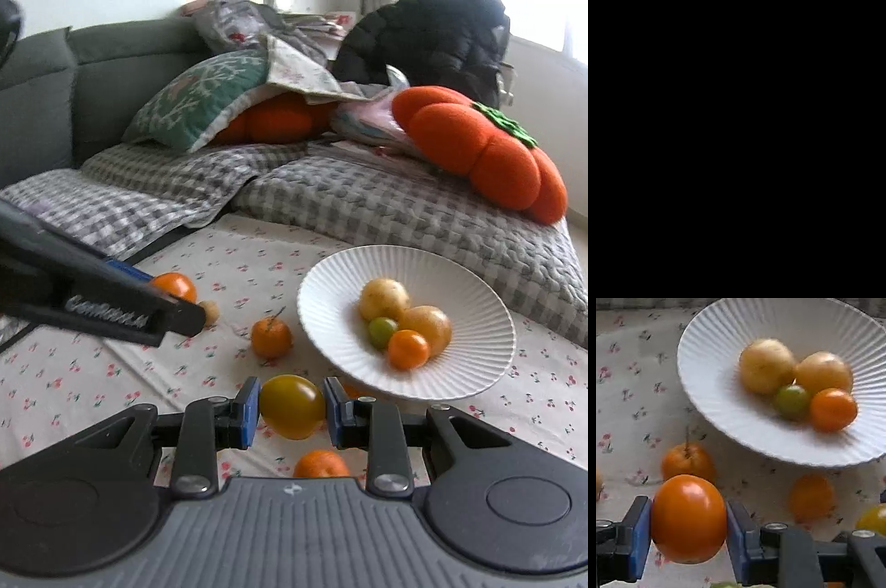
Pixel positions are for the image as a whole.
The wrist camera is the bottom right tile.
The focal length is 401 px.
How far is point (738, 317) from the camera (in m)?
0.38
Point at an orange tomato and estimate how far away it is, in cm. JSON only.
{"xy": [689, 518], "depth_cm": 13.7}
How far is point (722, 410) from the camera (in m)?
0.30
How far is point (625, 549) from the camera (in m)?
0.10
